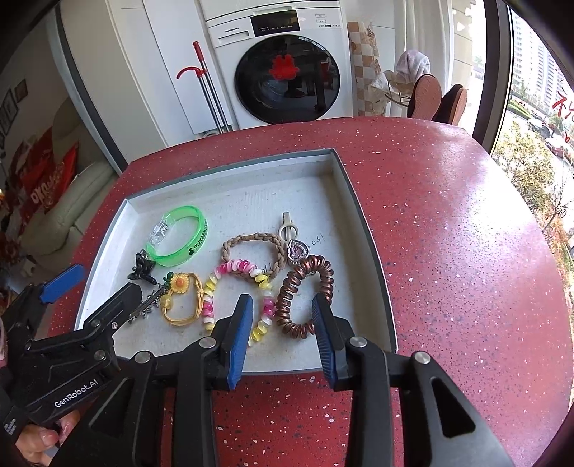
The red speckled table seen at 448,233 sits 18 centimetres from the camera.
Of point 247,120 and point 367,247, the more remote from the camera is point 247,120.
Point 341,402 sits 12 centimetres from the camera.
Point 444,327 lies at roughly 13 centimetres from the camera.
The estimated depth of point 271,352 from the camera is 15 centimetres.
